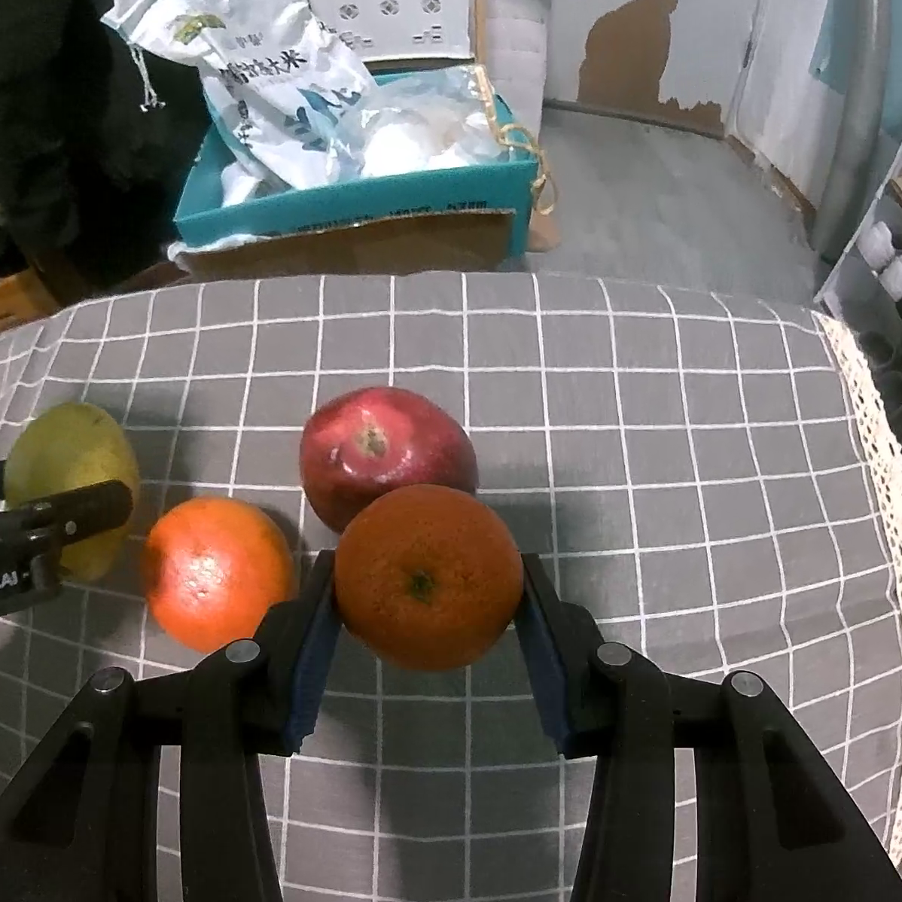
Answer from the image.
Splitting the image with a vertical line between the red apple and the yellow-green fruit @ (72, 446), is the red apple in the left or right part?
Answer: right
If a robot told to pick up whichever of the red apple or the yellow-green fruit @ (72, 446) is on the right grabbed the wrong one, which did it grab?
Answer: the yellow-green fruit
Would rotating the camera to the left push the small orange @ (214, 559) further from the centre of view?
Answer: no
In the image, which direction should the larger orange @ (428, 568) be nudged to increase its distance from the small orange @ (214, 559), left or right?
Answer: right
